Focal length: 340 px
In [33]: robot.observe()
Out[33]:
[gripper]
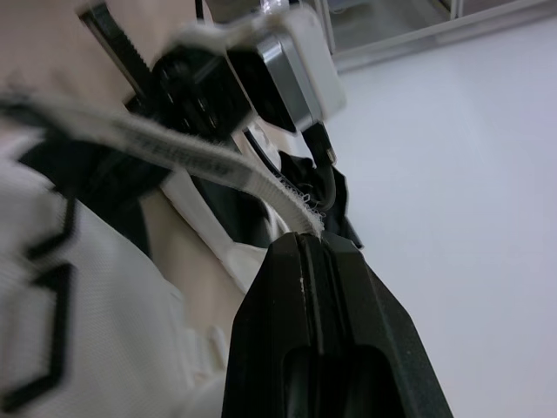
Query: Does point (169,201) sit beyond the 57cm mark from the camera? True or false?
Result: false
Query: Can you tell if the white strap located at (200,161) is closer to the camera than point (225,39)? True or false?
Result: true
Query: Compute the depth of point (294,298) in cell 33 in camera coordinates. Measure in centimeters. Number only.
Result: 6.3
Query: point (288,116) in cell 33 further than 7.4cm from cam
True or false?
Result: true
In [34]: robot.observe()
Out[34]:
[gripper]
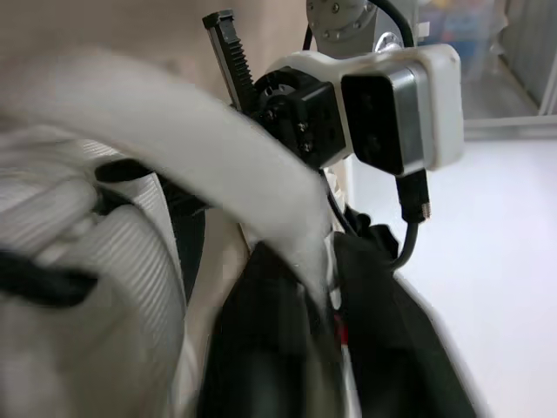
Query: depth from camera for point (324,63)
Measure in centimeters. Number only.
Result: 15.8
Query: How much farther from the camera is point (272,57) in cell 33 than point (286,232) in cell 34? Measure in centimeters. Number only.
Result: 5.7
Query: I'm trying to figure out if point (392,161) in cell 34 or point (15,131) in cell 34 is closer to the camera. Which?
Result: point (15,131) in cell 34
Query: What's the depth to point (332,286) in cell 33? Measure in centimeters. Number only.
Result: 6.7
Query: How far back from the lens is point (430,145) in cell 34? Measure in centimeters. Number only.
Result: 12.6
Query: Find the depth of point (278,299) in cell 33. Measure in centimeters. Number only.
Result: 6.3
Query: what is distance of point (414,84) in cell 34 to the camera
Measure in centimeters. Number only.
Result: 11.4
